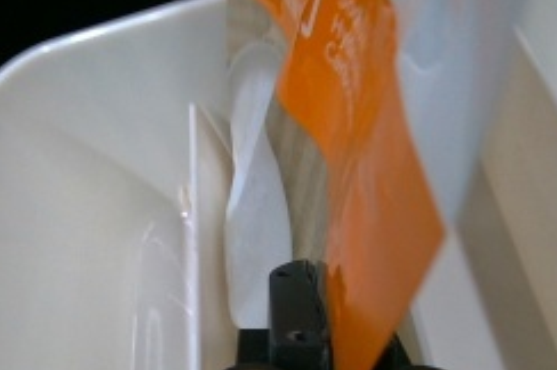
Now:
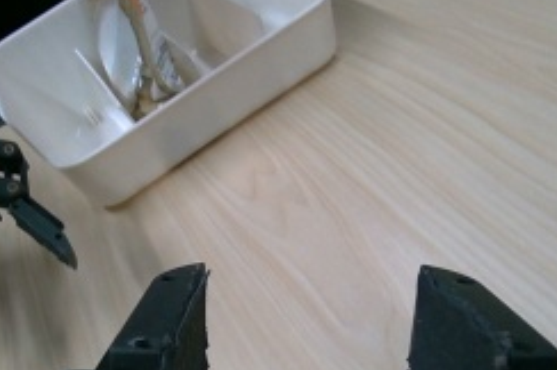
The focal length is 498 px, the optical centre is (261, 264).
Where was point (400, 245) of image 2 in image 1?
out of view
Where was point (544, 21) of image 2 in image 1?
out of view
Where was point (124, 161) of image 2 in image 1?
out of view
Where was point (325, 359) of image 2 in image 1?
out of view
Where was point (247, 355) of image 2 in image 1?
out of view
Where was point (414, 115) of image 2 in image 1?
out of view
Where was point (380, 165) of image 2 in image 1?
out of view
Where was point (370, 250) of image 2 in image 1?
out of view
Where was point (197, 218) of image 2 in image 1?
out of view
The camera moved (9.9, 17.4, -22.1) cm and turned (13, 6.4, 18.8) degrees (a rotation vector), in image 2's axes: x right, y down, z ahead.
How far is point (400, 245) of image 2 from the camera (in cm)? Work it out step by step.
Same point in image 1: out of view, so can't triangulate
Depth ≈ 25.3 cm
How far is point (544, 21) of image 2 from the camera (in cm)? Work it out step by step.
Same point in image 1: out of view, so can't triangulate
Depth ≈ 31.5 cm
